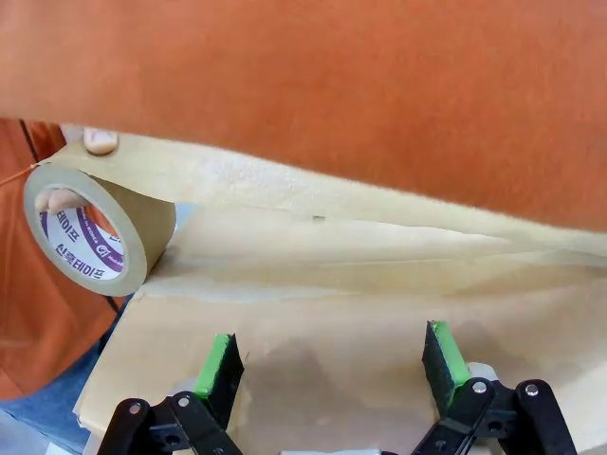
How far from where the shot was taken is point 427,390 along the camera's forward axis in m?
0.124

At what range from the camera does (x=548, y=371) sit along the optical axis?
4.86 inches

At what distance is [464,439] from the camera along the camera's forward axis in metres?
0.074

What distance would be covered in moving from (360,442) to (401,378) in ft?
0.105

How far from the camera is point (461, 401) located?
0.082m

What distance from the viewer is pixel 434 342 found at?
118 millimetres

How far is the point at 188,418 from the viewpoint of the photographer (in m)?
0.086

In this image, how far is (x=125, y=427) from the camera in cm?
7.9

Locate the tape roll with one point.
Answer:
(90, 232)

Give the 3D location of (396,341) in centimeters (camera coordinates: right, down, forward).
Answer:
(4.2, 5.0, 14.7)

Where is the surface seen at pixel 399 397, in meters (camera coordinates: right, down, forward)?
(0.039, 0.067, 0.125)

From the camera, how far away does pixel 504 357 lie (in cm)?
13.2

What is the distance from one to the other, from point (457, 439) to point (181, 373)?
13.0 cm
